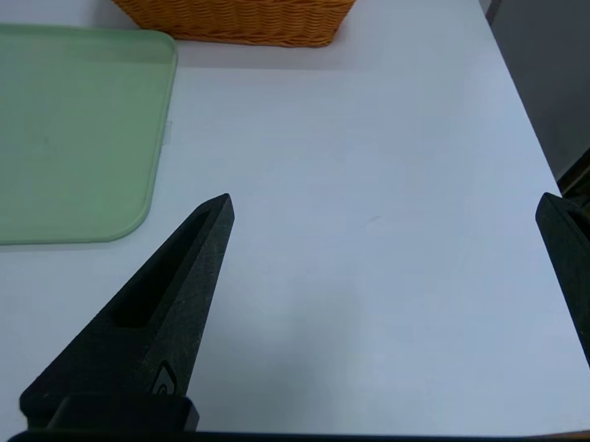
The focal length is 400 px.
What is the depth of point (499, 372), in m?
0.314
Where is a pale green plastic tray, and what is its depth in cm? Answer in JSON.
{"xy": [63, 88], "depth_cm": 40.4}
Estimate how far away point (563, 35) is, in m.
0.759
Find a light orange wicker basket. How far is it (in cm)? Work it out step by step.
Position in the image: (292, 23)
Endpoints: (136, 23), (340, 23)
Size in the image = 340 - 136 = 204 px
True size: about 22.6 cm
Depth = focal length * true size / size in the image = 400 * 22.6 / 204 = 44.3 cm
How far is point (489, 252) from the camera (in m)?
0.368
